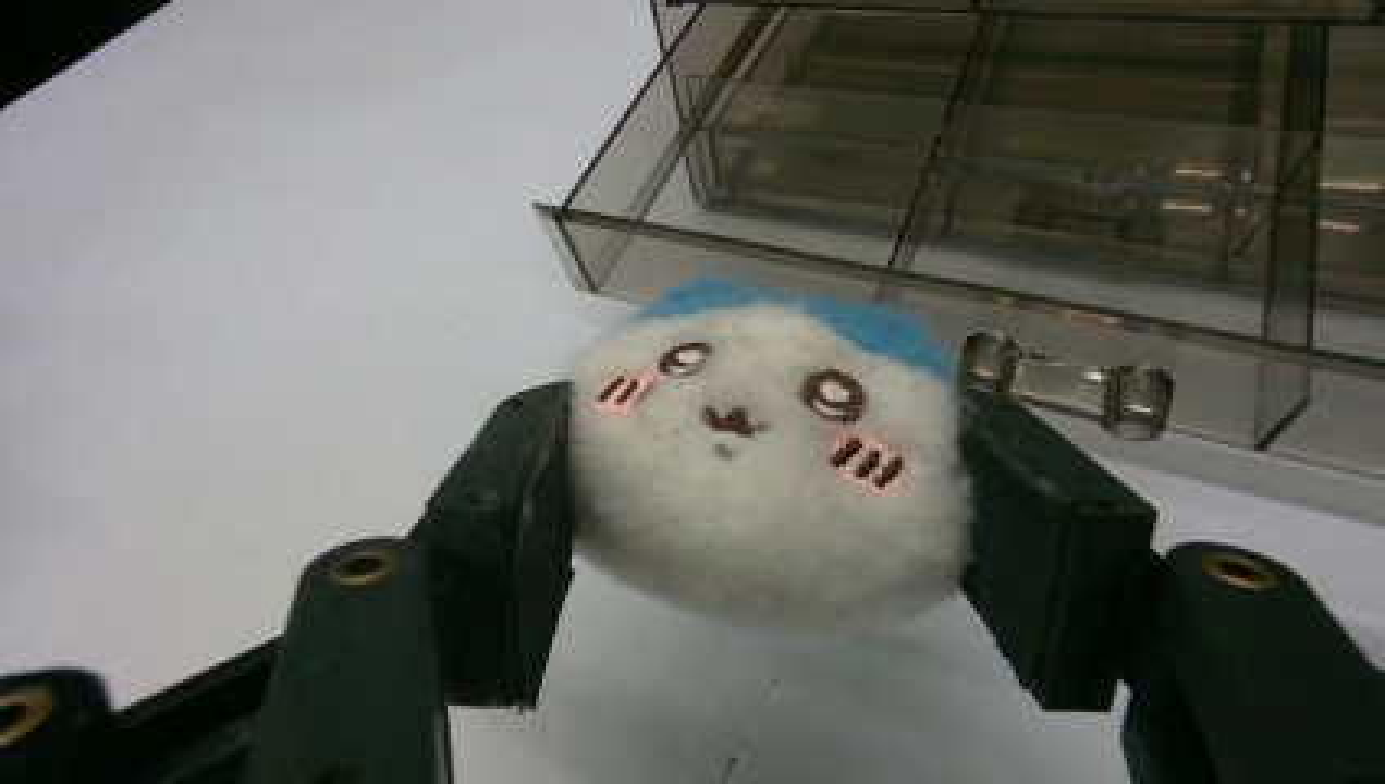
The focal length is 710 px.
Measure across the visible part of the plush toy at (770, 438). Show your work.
Real size ~ 4.5 cm
Endpoints: (770, 292), (770, 625)
Size in pixels = 625 - 292 = 333 px
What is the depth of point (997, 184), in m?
0.18
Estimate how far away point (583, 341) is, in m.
0.22
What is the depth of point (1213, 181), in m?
0.16
